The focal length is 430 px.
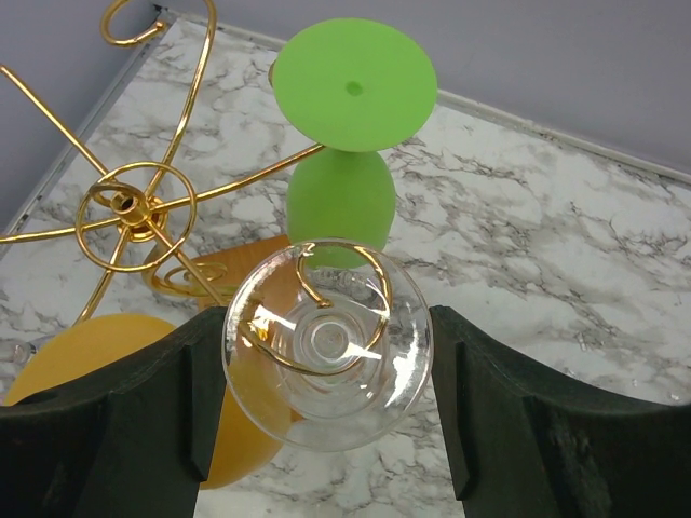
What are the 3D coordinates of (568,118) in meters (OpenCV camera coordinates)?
(0.302, -0.196, 0.576)

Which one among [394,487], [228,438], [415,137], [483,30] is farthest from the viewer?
[415,137]

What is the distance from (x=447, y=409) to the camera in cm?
12.4

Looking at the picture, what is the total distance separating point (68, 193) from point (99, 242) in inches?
3.53

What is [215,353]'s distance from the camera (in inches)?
5.05

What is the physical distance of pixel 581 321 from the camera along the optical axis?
0.50m

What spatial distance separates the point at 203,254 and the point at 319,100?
389 millimetres

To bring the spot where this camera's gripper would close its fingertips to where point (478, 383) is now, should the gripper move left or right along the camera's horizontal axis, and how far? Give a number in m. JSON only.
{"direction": "right", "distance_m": 0.035}

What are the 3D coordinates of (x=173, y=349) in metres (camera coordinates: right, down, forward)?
(-0.042, 0.021, 0.102)

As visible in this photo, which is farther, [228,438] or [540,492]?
[228,438]

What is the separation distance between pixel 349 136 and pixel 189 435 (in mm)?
130

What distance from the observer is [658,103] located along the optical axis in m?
0.50

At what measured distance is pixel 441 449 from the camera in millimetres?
457

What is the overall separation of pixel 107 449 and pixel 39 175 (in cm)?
68.3

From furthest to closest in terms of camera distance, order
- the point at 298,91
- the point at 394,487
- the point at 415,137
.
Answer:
the point at 415,137 → the point at 394,487 → the point at 298,91

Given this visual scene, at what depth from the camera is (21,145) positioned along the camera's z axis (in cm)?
56.5

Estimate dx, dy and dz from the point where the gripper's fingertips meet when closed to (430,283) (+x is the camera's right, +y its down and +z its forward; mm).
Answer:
(106, 7, 369)

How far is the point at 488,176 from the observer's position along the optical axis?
566mm

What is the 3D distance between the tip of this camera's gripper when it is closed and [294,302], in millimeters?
15

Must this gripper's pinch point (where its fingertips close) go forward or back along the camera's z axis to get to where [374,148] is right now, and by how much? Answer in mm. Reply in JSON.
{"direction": "forward", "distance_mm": 33}

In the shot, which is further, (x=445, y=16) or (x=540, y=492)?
(x=445, y=16)

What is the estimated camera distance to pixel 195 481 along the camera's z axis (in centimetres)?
11.1

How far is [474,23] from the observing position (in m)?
0.50

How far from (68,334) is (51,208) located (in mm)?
505

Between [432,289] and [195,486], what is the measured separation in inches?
16.90

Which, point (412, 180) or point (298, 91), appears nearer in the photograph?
point (298, 91)

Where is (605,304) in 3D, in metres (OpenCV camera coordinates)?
(0.310, 0.053, 0.508)
